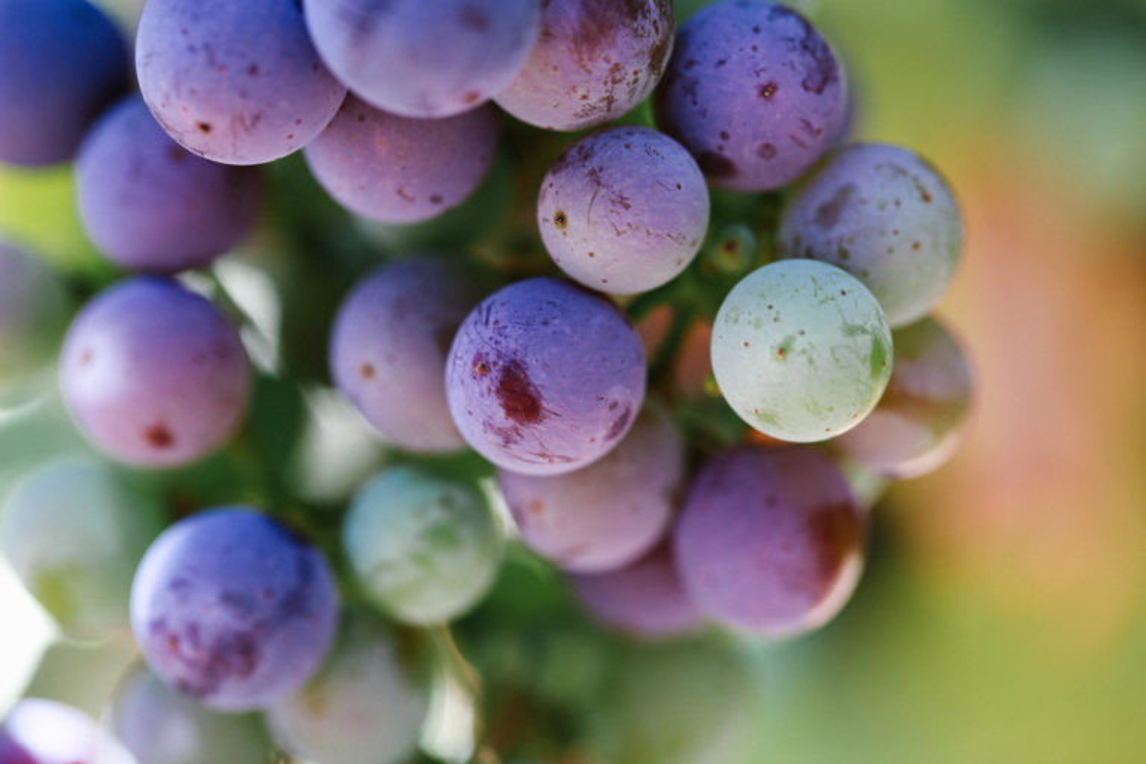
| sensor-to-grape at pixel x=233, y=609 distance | 0.113 m. |
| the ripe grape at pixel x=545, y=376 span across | 0.013 m. |
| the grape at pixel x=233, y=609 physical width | 0.014 m. |
